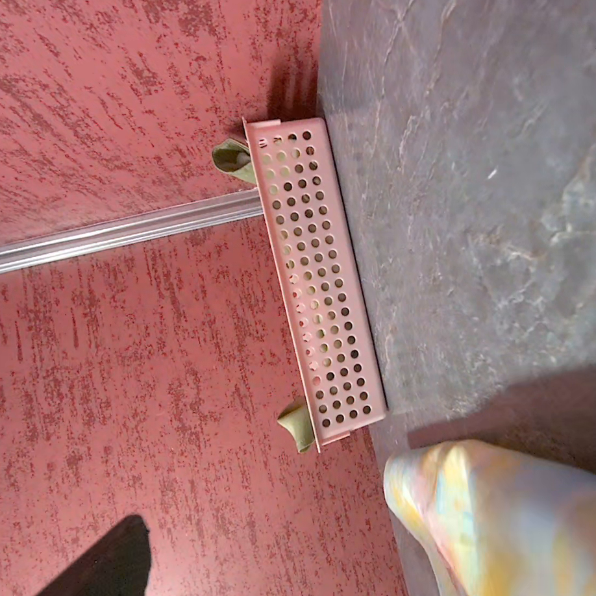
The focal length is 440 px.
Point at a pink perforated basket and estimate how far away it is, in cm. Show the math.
Location: (297, 178)
Edge pixels: (284, 123), (353, 430)
Size in pixels = √((353 − 284)² + (430 − 123)²) = 315 px
Physical size ≈ 31.1 cm
Depth = focal length × physical size / size in pixels = 440 × 31.1 / 315 = 43.4 cm
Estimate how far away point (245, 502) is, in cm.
73.4
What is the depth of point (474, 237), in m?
0.18
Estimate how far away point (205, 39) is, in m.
0.40
